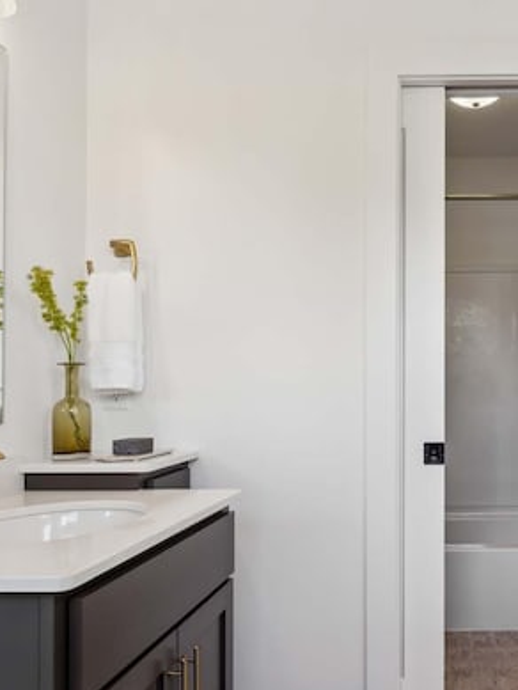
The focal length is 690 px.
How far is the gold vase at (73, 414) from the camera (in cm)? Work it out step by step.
Endpoints: (71, 361), (70, 455)
Actual size ≈ 27.2 cm
Size in pixels = √((71 − 70)² + (455 − 361)²) = 94 px
Depth = focal length × actual size / size in pixels = 690 × 27.2 / 94 = 199.7 cm
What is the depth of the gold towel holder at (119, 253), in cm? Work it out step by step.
Endpoints: (86, 260), (138, 260)
Actual size ≈ 16.5 cm
Size in pixels = 138 − 86 = 52 px
Depth = focal length × actual size / size in pixels = 690 × 16.5 / 52 = 218.9 cm
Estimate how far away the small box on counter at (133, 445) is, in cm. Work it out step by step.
Endpoints: (111, 447), (154, 446)
Actual size ≈ 12.2 cm
Size in pixels = √((154 − 111)² + (447 − 446)²) = 43 px
Depth = focal length × actual size / size in pixels = 690 × 12.2 / 43 = 195.8 cm
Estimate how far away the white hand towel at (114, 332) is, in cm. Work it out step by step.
Endpoints: (114, 270), (114, 393)
Actual size ≈ 37.1 cm
Size in pixels = 393 − 270 = 123 px
Depth = focal length × actual size / size in pixels = 690 × 37.1 / 123 = 208.1 cm
